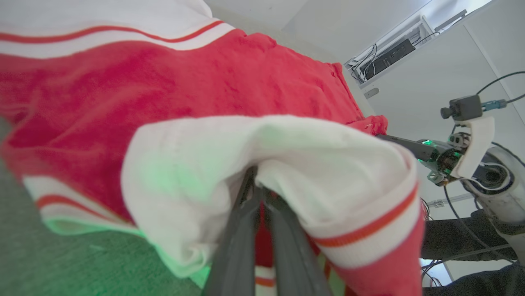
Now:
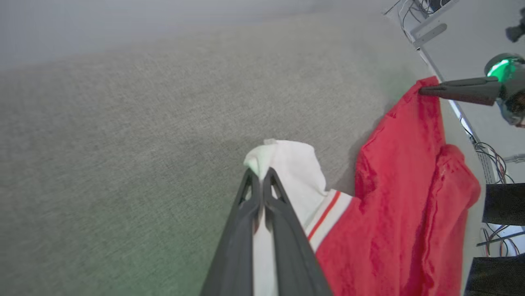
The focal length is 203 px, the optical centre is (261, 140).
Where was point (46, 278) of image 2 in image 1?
out of view
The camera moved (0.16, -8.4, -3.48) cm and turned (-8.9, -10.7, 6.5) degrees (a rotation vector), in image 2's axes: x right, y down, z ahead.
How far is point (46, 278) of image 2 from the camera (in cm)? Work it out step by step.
Same point in image 1: out of view, so can't triangulate
Depth ≈ 11.6 cm
